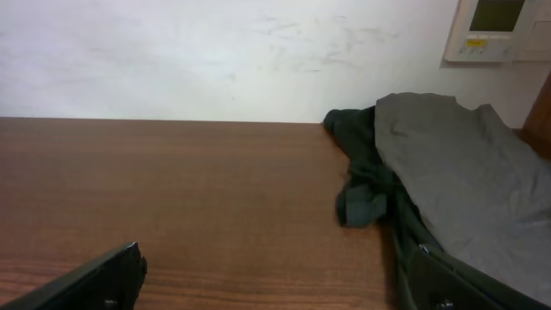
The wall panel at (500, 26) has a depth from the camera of 519 mm.
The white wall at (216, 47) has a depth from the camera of 554 mm.
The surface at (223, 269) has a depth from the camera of 297 mm.
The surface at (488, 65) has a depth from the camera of 565 mm.
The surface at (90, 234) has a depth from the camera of 336 mm.
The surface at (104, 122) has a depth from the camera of 616 mm.
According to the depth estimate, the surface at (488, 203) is 313 mm from the camera.
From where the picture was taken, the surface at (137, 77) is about 586 mm away.
